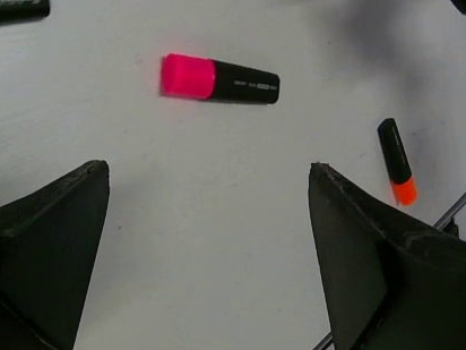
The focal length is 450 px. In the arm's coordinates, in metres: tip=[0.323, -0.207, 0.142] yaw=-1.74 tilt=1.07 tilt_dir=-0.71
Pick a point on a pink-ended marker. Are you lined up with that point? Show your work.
Pink-ended marker: pixel (189, 77)
Where the gripper would land if lowered vertically: (51, 146)
Offset right in the image: about 0.081 m
Offset up in the image: about 0.040 m
Image right, in the arm's axes = (cos(yaw), sin(yaw)) = (cos(-1.74), sin(-1.74)) = (-0.168, -0.986)
Image up, in the arm's axes = (-sin(yaw), cos(yaw)) = (0.986, -0.168)
Move = offset right * image right + offset up * image up = 0.081 * (-0.168, -0.986) + 0.040 * (0.986, -0.168) = (0.026, -0.087) m
Target = tip + move = (0.323, -0.207) + (0.026, -0.087) = (0.349, -0.294) m
Length of the move = sqrt(0.026^2 + (-0.087)^2) = 0.091 m
Lined up (within 0.02 m)? 0.091 >= 0.02, so no
